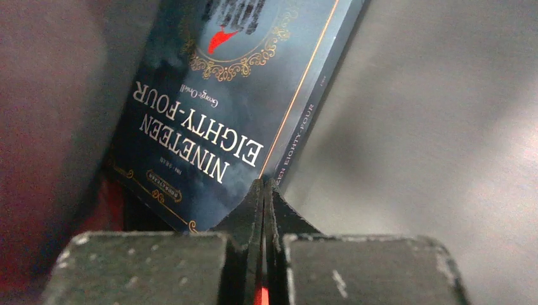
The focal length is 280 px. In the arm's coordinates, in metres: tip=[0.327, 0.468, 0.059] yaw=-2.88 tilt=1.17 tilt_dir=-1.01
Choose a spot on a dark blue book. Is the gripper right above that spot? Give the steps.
Dark blue book: at (242, 55)
Where the gripper would land: (292, 187)
Gap right in the picture ≈ -0.015 m
Gap up in the picture ≈ 0.080 m
Picture right, in the arm's axes = (cos(yaw), sin(yaw)) = (cos(-2.88), sin(-2.88)) = (-0.966, -0.259)
Picture up, in the arm's axes = (-sin(yaw), cos(yaw)) = (0.259, -0.966)
Move = gap right * picture right + gap up * picture up = -0.015 * (-0.966, -0.259) + 0.080 * (0.259, -0.966) = (0.035, -0.073) m
Goal = tip + move = (0.327, 0.468) + (0.035, -0.073) = (0.362, 0.395) m
Distance to move = sqrt(0.035^2 + (-0.073)^2) = 0.081 m
Lined up (within 0.02 m)? 0.081 >= 0.02, so no
